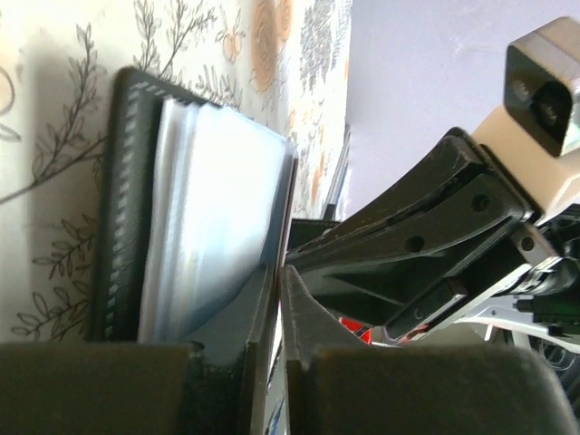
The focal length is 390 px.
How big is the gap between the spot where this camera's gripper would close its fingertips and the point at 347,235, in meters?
0.06

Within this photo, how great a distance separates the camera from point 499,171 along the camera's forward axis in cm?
18.1

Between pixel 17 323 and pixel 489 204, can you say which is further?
pixel 489 204

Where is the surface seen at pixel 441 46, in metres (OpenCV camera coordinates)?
(0.224, -0.252, 0.578)

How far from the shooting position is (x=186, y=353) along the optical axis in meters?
0.03

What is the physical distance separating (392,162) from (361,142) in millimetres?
68

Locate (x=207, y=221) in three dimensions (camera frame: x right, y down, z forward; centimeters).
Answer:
(-2.1, 0.1, 10.1)

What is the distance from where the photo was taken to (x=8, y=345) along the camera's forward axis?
0.03 m

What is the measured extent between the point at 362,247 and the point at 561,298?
162 millimetres

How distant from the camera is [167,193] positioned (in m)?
0.09

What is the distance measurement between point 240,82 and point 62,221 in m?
0.11

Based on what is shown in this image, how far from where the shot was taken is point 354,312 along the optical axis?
0.706 ft

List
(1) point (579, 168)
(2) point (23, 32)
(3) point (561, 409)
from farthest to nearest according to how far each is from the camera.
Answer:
(1) point (579, 168), (2) point (23, 32), (3) point (561, 409)

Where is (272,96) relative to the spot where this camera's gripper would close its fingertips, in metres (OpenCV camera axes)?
(-0.005, -0.088, 0.068)

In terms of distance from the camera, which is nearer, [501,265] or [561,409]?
[561,409]

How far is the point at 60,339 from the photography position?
0.08 meters

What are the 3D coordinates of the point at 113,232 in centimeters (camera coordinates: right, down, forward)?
(-3.7, 0.3, 8.2)

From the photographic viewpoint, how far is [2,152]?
0.07 metres

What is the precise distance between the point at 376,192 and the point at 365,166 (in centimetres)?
5.8

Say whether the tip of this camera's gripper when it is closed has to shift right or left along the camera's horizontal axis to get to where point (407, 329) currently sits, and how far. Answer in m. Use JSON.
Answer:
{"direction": "right", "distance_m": 0.068}

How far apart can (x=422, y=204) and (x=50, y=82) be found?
162mm

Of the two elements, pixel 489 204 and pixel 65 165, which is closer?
pixel 65 165

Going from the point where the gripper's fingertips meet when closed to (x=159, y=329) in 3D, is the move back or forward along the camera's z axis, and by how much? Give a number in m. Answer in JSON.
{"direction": "back", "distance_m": 0.062}

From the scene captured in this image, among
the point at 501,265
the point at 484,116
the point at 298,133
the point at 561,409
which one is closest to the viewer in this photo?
the point at 561,409

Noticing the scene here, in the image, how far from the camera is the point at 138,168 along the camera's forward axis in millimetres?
86

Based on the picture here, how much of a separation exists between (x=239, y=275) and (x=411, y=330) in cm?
12.6

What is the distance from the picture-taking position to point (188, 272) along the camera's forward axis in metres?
0.10
